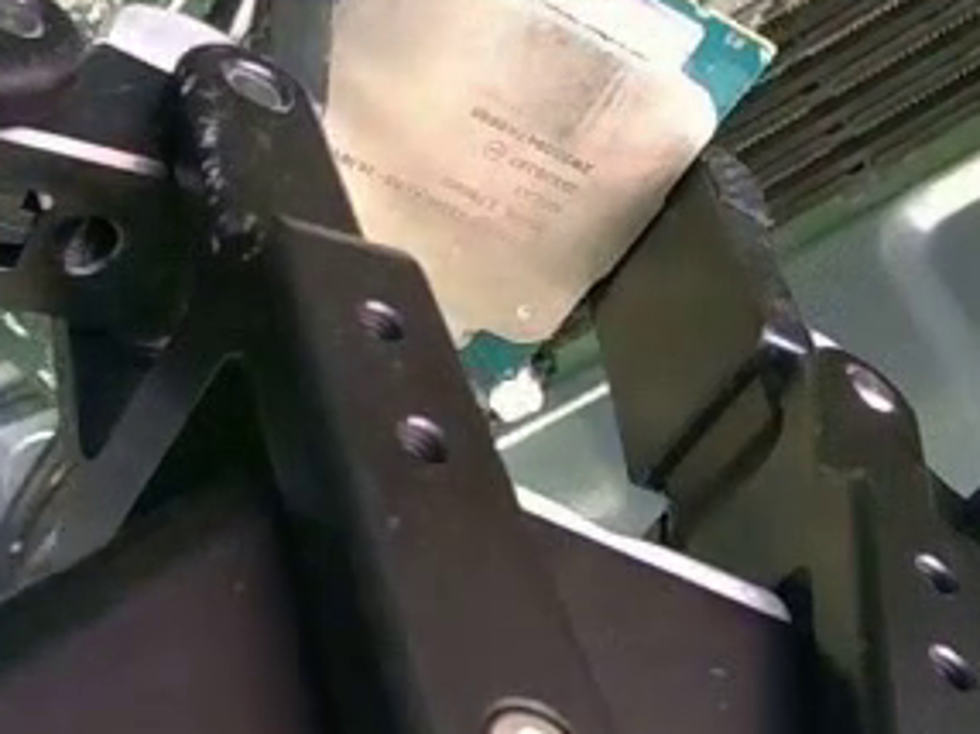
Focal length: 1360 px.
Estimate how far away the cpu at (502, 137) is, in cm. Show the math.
Actual size ≈ 4.1 cm
Edge pixels: (329, 33), (647, 224)
Size in the image = √((647 - 329)² + (224 - 33)²) = 371 px
Distance from the camera = focal length · actual size / size in the image = 1360 · 4.1 / 371 = 15.0 cm
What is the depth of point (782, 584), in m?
0.102
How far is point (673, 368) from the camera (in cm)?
13.9
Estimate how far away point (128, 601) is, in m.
0.070
